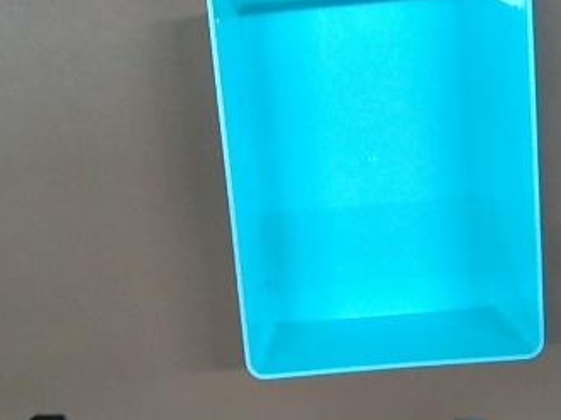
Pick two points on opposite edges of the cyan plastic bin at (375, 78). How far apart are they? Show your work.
Physical span ~ 24.8 cm
Opposite edges: (225, 174), (536, 151)
Span in the image = sqrt((536 - 225)**2 + (174 - 151)**2) = 312 px
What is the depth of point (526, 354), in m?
0.534
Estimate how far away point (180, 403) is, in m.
0.656
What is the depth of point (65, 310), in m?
0.644
